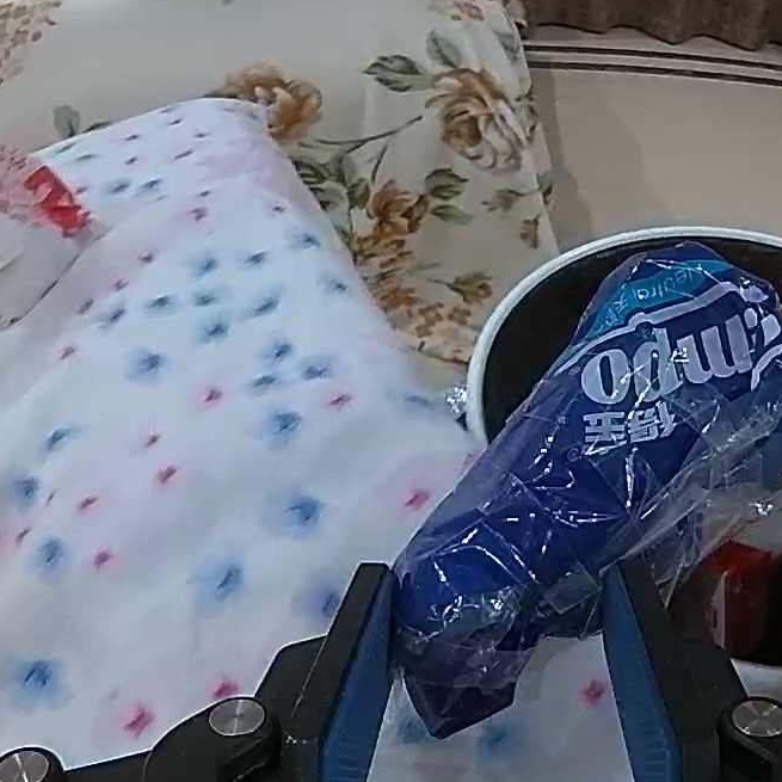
Set the gripper width for the blue plastic tissue wrapper at (679, 393): how wide is it?
Answer: About 1.6 inches.
From the bedspread at (340, 0), how far is the blue plastic tissue wrapper at (679, 393)?
Answer: About 30.9 inches.
